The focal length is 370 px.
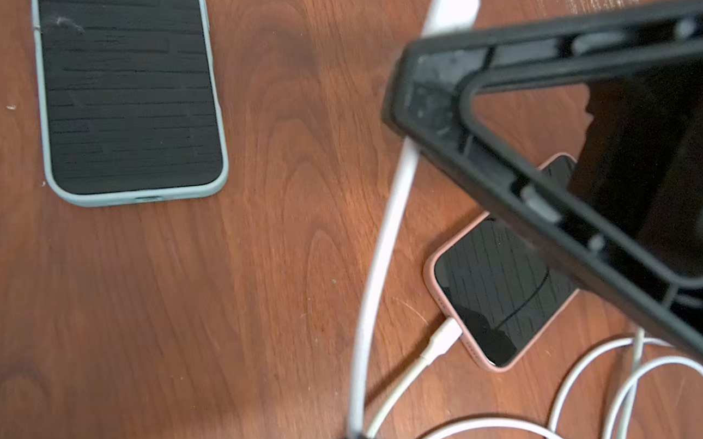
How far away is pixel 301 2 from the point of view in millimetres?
227

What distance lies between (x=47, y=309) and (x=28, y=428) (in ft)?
0.137

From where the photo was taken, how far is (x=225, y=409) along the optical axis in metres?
0.158

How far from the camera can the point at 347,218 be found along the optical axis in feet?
0.653

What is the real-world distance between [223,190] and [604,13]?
159 mm

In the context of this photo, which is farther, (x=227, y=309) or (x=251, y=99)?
(x=251, y=99)

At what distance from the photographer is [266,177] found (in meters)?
0.191

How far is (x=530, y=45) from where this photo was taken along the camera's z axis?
0.076 m

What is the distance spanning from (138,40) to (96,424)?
0.532 ft

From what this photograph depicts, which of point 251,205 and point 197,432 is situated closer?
point 197,432

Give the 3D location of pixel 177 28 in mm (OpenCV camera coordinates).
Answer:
(-87, -90, 191)

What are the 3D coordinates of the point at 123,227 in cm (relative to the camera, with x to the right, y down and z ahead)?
(-10.1, 0.4, 16.5)

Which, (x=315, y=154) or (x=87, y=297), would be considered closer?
(x=87, y=297)

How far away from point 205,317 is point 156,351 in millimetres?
23

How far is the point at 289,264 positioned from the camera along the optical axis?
0.600 ft

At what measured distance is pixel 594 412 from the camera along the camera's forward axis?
0.216 meters

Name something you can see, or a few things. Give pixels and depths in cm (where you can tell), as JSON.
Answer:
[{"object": "white charging cable", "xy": [380, 259]}, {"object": "phone", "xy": [125, 55], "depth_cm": 18.0}]

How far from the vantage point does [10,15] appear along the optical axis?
176 mm
